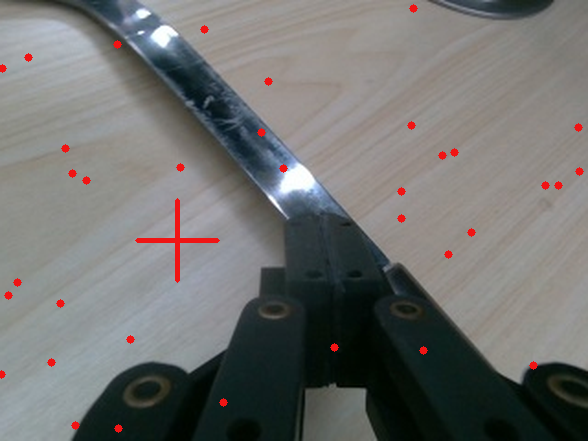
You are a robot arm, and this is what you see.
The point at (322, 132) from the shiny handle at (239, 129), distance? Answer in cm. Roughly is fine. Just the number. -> 4
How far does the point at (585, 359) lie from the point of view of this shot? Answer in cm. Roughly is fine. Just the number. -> 14
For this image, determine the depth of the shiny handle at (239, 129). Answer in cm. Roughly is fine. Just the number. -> 12
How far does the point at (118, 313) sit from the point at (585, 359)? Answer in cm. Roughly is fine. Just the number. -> 15
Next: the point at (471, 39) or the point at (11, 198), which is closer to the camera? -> point at (11, 198)
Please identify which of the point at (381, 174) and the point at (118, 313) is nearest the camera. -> point at (118, 313)
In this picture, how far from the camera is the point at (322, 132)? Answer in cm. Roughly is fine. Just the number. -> 15
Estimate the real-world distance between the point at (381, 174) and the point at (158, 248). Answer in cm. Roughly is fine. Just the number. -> 8
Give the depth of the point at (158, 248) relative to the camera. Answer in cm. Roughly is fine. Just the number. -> 11
